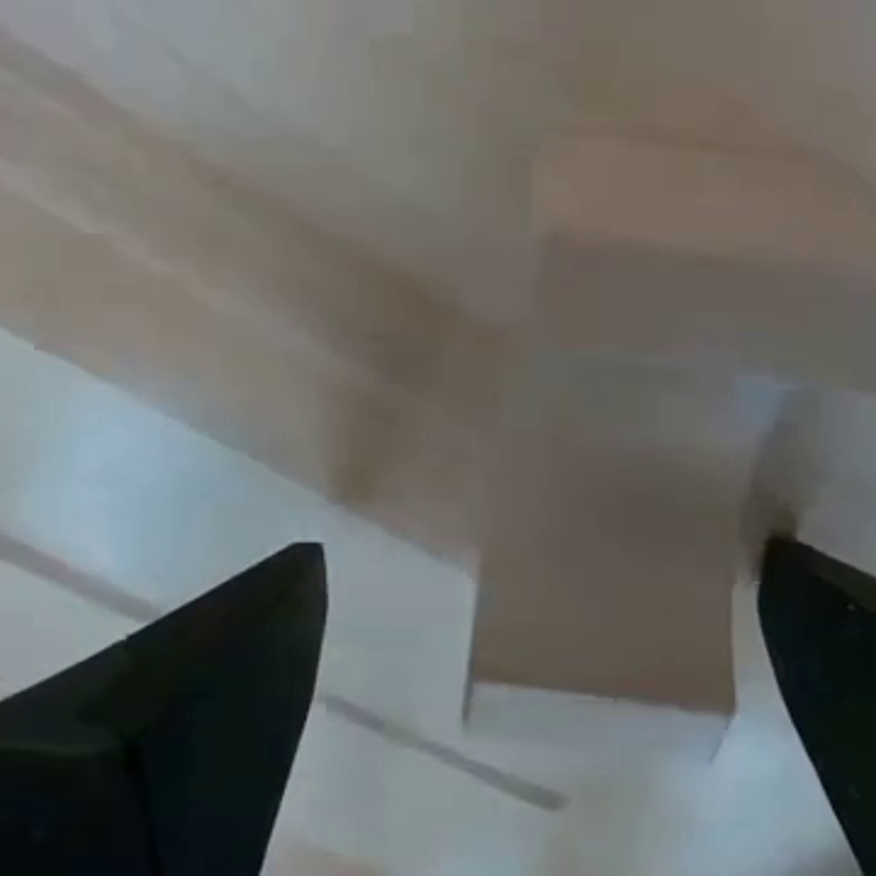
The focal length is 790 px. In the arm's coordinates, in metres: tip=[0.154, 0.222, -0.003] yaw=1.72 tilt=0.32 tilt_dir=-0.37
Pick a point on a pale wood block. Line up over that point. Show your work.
Pale wood block: pixel (658, 463)
Where the gripper would land: (547, 576)
Offset right in the picture ≈ 0.013 m
Offset up in the picture ≈ 0.015 m
Picture right, in the arm's axes = (cos(yaw), sin(yaw)) = (cos(1.72), sin(1.72)) = (-0.149, 0.989)
Picture up, in the arm's axes = (-sin(yaw), cos(yaw)) = (-0.989, -0.149)
Move = offset right × picture right + offset up × picture up = 0.013 × (-0.149, 0.989) + 0.015 × (-0.989, -0.149) = (-0.017, 0.011) m
Goal = tip + move = (0.154, 0.222) + (-0.017, 0.011) = (0.137, 0.233) m
Length of the move = √((-0.017)² + 0.011²) = 0.02025 m
Already lined up (within 0.02 m)? 0.02025 ≥ 0.02, so no
